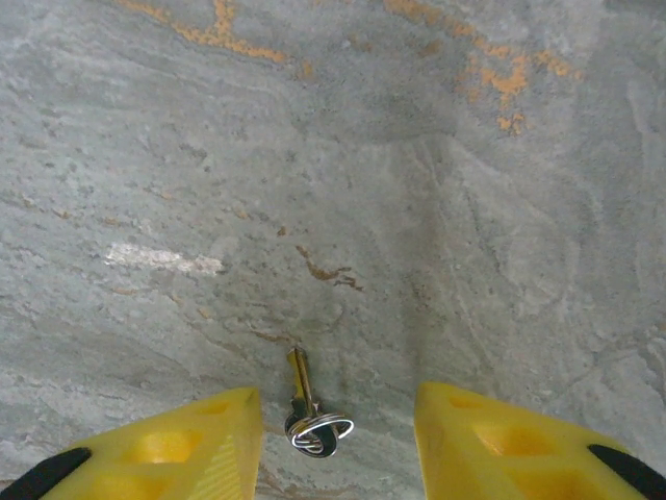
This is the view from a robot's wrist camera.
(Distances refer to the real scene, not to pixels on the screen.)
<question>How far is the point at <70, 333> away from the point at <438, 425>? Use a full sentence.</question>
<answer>A straight line from the point at <70, 333> to the point at <438, 425> would be 8.8 cm long.</answer>
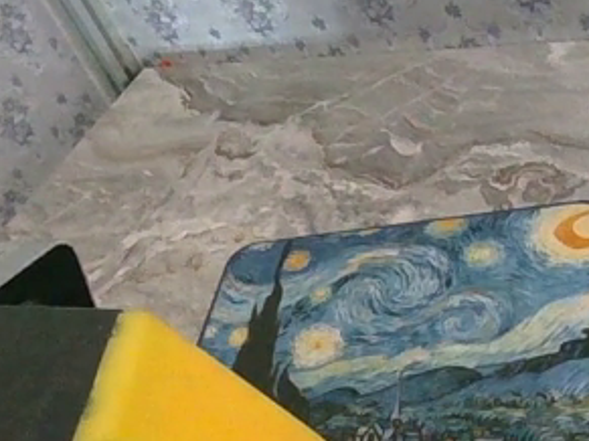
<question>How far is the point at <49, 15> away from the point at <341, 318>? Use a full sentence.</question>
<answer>A straight line from the point at <49, 15> to the point at <341, 318> would be 55.2 cm long.</answer>
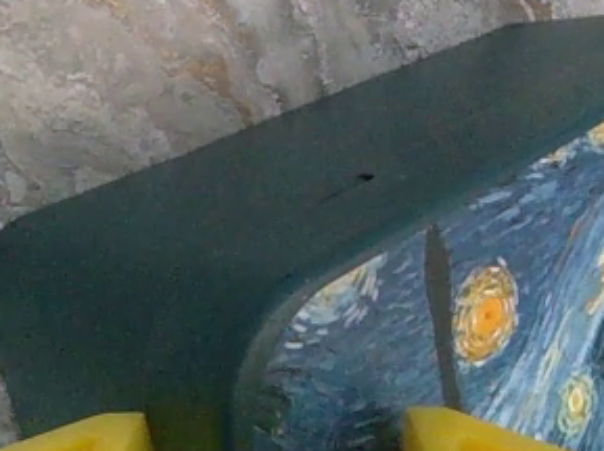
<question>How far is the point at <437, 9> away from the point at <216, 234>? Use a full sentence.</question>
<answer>A straight line from the point at <437, 9> to the point at <216, 234> would be 12.7 cm long.</answer>
